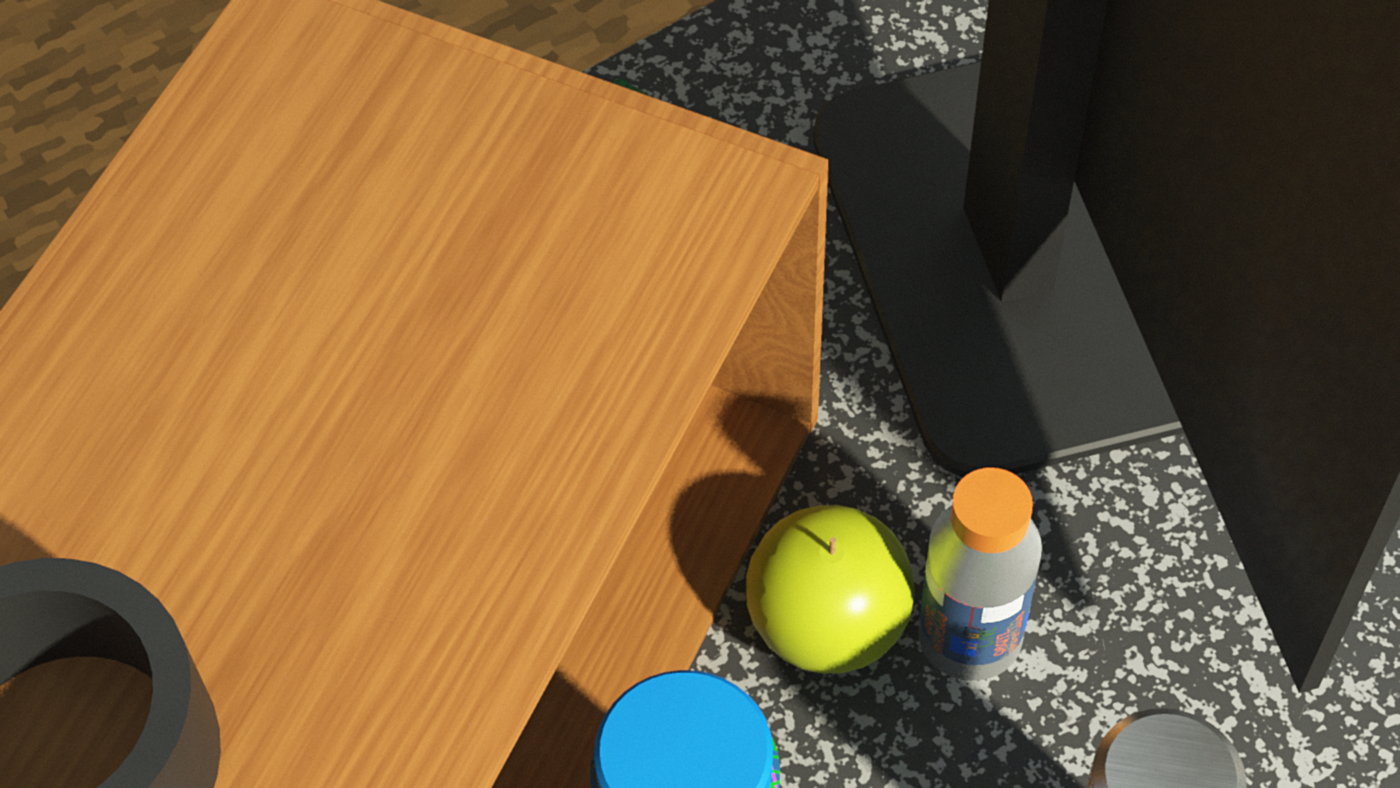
The monitor at 1201,241 and the bottle at 980,577 sit about 15 centimeters from each other.
The spot at pixel 1101,46 and the spot at pixel 1047,159 sit about 7 centimeters from each other.
The spot at pixel 878,453 and the spot at pixel 544,149 sit about 23 centimeters from each other.
The spot at pixel 1067,407 and the spot at pixel 773,603 sit about 18 centimeters from each other.
The bottle at 980,577 has a depth from the camera of 91 centimeters.
Of the monitor at 1201,241 and the spot at pixel 981,323, the one in front from the camera's view is the monitor at 1201,241.
